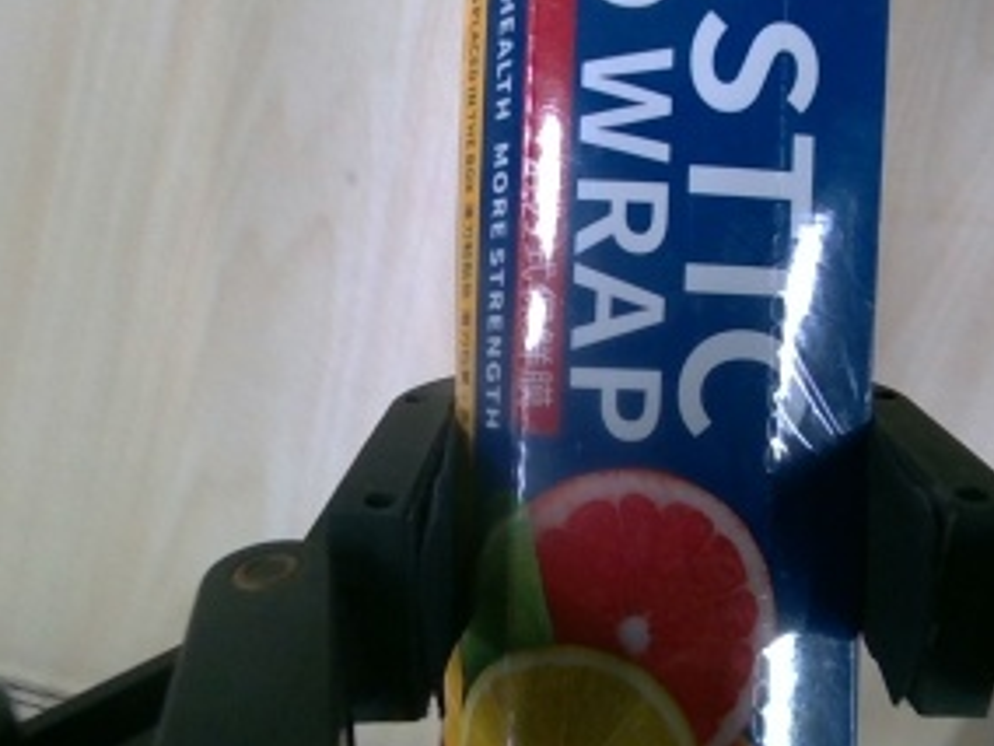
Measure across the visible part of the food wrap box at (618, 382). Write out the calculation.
Real size ≈ 4.6 cm
Opposite edges: (460, 377), (866, 391)
Apparent size = sqrt((866 - 460)^2 + (391 - 377)^2) = 406 px
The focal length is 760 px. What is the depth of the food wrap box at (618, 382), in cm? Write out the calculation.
Depth = focal length * real size / apparent size = 760 * 4.6 / 406 = 8.6 cm
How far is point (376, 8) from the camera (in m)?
0.209
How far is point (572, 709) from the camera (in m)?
0.081
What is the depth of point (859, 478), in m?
0.086
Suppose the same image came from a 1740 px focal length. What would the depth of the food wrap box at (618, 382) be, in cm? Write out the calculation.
Depth = focal length * real size / apparent size = 1740 * 4.6 / 406 = 19.7 cm
